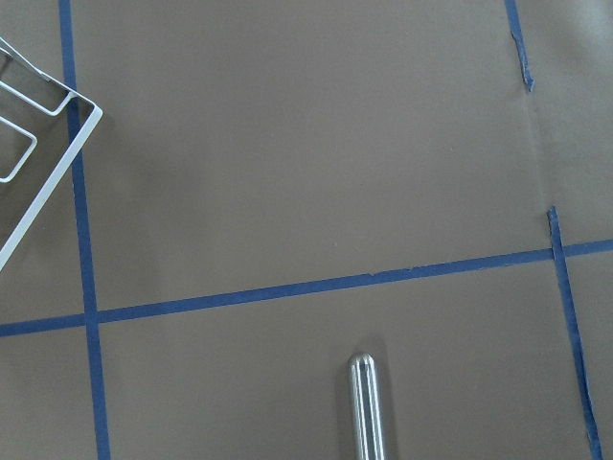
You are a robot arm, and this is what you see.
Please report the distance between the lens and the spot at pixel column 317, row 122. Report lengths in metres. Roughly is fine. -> around 0.39 m
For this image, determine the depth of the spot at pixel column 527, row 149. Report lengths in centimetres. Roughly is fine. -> around 40 cm
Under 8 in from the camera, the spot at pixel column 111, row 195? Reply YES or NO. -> NO
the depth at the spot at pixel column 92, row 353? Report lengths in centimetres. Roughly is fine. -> around 36 cm
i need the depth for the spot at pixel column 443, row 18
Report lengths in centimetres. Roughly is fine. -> around 41 cm
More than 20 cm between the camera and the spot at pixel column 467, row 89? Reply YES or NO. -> YES
